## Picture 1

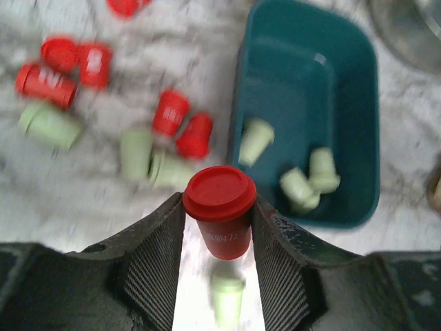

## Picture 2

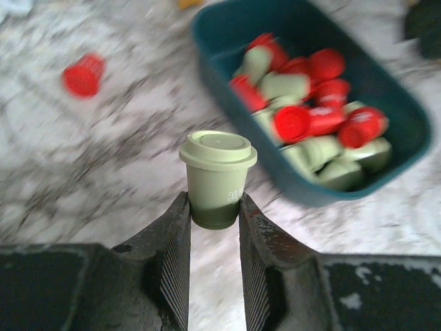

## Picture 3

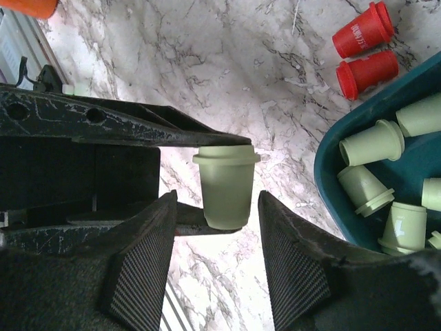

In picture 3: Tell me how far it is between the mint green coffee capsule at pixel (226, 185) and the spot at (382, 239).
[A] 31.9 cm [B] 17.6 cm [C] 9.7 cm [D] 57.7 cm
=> B
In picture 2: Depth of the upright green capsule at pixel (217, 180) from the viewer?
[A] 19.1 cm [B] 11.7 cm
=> B
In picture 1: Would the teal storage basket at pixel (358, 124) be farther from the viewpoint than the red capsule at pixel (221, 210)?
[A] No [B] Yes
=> B
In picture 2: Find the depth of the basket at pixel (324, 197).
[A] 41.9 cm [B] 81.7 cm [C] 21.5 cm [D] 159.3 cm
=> C
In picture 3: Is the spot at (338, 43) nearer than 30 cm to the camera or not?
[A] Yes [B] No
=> A
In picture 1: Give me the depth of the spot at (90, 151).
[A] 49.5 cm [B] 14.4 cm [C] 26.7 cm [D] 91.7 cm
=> C
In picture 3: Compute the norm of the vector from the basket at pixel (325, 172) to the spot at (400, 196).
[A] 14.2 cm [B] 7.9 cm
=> B
